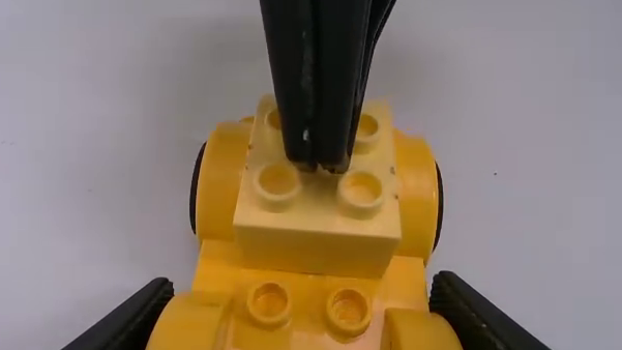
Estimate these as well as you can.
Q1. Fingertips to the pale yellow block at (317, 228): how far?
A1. My estimate: 28 millimeters.

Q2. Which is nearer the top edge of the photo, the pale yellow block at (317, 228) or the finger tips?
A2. The pale yellow block at (317, 228) is nearer the top of the photo than the finger tips.

